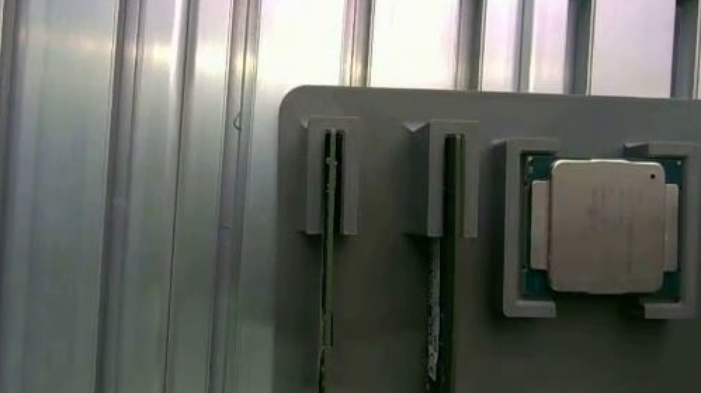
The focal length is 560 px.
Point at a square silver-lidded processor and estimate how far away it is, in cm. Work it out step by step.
Pixel: (606, 202)
Edge pixels: (606, 160), (606, 294)
Span in pixels = 294 − 160 = 134 px
Actual span ≈ 4.3 cm
Depth = focal length × actual span ÷ span in pixels = 560 × 4.3 ÷ 134 = 18.0 cm
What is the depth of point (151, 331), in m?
0.19
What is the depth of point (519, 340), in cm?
18.8
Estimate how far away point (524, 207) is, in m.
0.18
